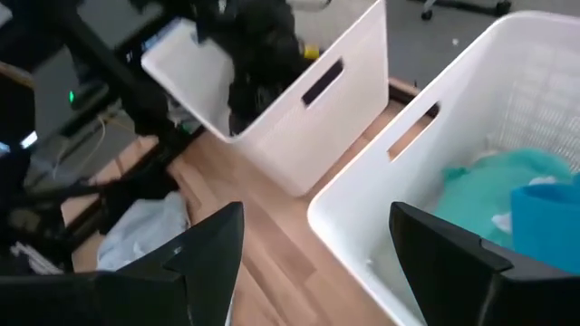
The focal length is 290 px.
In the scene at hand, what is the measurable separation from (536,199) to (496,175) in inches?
2.72

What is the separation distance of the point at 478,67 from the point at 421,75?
4.822ft

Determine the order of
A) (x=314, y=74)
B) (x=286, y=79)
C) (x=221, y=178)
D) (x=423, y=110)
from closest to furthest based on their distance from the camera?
1. (x=423, y=110)
2. (x=314, y=74)
3. (x=286, y=79)
4. (x=221, y=178)

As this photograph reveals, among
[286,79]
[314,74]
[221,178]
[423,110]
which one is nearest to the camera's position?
[423,110]

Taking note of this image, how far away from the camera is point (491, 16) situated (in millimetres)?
1657

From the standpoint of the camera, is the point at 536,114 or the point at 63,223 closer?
the point at 536,114

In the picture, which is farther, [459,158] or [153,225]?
[153,225]

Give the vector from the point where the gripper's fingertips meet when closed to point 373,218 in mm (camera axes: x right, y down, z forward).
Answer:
(82, 45, 234)

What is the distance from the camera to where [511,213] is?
0.28 m

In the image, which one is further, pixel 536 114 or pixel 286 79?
pixel 286 79

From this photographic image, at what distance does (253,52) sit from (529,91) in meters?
0.37

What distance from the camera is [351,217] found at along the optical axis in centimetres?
31.2

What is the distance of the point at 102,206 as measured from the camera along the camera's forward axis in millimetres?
712

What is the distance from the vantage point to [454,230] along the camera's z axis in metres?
0.08

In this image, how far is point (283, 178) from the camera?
1.481 ft

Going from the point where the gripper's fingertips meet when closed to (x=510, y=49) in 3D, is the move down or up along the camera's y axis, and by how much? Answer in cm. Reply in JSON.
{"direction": "up", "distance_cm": 13.9}

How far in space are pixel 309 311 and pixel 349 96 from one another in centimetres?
32.5

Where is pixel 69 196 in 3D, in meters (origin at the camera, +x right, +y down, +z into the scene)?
(-0.484, 0.071, 0.628)

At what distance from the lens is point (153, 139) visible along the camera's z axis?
80.1cm

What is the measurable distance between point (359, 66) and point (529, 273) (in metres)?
0.40

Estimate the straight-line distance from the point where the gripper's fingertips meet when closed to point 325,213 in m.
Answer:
0.17

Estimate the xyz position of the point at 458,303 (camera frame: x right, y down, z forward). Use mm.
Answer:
(40, 34, 71)

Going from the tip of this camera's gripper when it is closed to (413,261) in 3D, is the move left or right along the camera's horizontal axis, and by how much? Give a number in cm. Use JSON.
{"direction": "right", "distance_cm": 2.6}

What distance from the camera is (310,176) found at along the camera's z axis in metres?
0.49

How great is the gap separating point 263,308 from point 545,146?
0.44 meters

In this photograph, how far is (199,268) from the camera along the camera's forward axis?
6.6 cm

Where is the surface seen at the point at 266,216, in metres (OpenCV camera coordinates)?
(-0.050, 0.097, 0.542)
